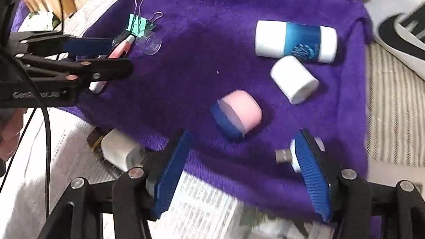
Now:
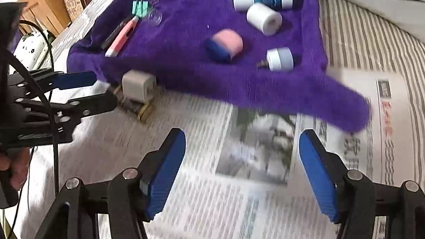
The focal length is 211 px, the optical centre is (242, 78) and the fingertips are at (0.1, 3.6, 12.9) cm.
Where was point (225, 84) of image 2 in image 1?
[231, 172]
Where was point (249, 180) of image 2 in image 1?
out of view
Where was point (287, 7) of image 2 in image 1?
[323, 61]
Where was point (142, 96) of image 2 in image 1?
[126, 167]
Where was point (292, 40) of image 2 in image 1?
[325, 116]
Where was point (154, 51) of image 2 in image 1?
[146, 96]
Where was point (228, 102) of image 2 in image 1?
[232, 195]
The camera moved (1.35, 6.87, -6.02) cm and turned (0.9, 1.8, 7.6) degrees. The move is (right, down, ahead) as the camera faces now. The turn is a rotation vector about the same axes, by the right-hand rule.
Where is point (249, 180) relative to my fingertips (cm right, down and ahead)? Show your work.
Same point in image 1: out of view, so can't triangulate
Depth by eye ≈ 15.6 cm
Right of the camera ≈ 0.6 cm
Down from the camera ≈ 8.2 cm
Offset = (right, down, depth) − fingertips = (0.6, 8.2, 15.6) − (0.1, 3.6, 12.9) = (0.5, 4.6, 2.7) cm
Between the fingers? no
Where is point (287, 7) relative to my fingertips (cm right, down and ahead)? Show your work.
Same point in image 1: (323, 61)
Lens distortion: too large to triangulate
Depth by eye ≈ 25.8 cm
Right of the camera ≈ 5.8 cm
Down from the camera ≈ -9.2 cm
Offset = (right, down, depth) − fingertips = (5.8, -9.2, 25.8) − (0.1, 3.6, 12.9) = (5.7, -12.8, 12.9) cm
Between the fingers? no
